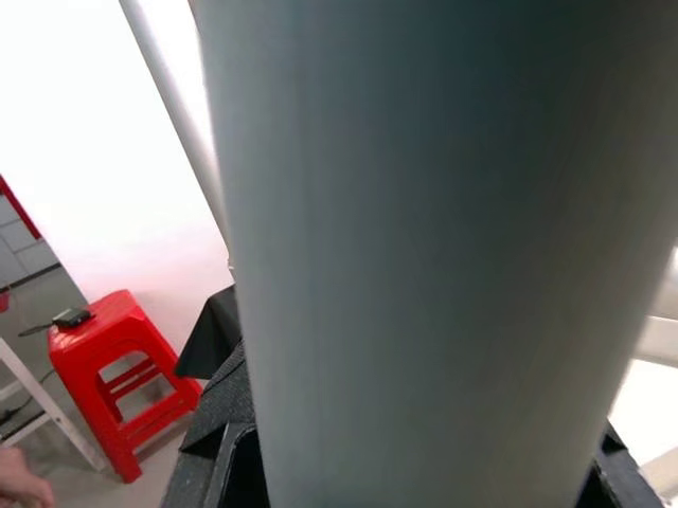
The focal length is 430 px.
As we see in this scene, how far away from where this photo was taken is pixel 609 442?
0.063 metres

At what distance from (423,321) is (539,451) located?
2.7 centimetres

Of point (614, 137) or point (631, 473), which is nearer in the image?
point (614, 137)

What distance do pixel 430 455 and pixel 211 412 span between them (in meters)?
0.035

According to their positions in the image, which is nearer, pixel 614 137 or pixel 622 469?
pixel 614 137

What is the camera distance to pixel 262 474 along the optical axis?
6.4cm

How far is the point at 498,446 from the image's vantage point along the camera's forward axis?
0.175 feet

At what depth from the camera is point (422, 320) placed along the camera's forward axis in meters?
0.046

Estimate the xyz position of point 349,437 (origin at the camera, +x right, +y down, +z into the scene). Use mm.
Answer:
(1, 24, 55)

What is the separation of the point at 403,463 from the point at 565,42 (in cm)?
5.0

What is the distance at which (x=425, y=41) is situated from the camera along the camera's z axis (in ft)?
0.119

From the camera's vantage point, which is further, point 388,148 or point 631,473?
point 631,473

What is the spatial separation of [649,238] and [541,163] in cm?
1.7

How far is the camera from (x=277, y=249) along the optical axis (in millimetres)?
49

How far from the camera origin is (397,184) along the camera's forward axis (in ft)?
0.134

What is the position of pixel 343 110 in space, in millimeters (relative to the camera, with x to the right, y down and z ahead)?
(0, -13, 40)

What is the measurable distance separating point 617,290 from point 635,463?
0.033m

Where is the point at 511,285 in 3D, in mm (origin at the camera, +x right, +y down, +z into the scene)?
(18, 3, 44)

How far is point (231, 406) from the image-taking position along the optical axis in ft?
0.221

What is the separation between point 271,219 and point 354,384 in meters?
0.022

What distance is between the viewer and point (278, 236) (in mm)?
49
